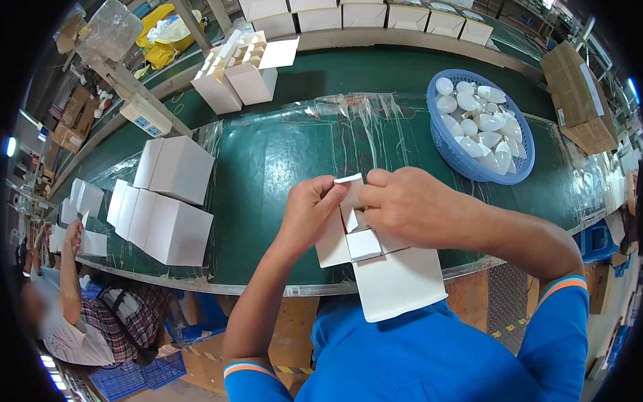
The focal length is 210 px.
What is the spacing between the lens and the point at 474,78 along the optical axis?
339 millimetres

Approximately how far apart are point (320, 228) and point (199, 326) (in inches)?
40.14

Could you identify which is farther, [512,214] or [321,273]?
[321,273]

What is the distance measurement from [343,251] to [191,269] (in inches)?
14.02

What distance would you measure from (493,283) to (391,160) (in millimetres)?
1244

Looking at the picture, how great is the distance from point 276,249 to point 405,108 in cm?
42.6

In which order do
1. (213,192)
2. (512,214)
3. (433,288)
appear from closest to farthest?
1. (512,214)
2. (433,288)
3. (213,192)

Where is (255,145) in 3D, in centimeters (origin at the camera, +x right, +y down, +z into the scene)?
(-15.2, -12.7, 45.4)

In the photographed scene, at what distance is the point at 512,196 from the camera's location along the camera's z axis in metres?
0.35

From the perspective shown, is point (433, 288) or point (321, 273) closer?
point (433, 288)

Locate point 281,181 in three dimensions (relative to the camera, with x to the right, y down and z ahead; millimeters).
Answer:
(-79, -40, 413)

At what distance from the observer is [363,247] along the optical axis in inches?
9.92

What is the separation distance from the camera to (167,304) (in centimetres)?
65.6

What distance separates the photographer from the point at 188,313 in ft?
3.60

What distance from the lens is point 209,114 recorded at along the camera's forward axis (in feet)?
1.68

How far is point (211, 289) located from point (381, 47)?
0.82 meters

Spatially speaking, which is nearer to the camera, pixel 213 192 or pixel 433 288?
pixel 433 288

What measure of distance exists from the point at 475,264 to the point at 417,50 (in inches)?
26.17

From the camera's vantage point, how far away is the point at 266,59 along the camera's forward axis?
15.28 inches

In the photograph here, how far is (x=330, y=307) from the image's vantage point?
0.43 meters

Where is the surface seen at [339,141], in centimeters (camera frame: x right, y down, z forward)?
(3.7, -12.5, 43.2)

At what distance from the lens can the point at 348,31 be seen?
1.515 ft

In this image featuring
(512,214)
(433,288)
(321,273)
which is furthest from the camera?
(321,273)
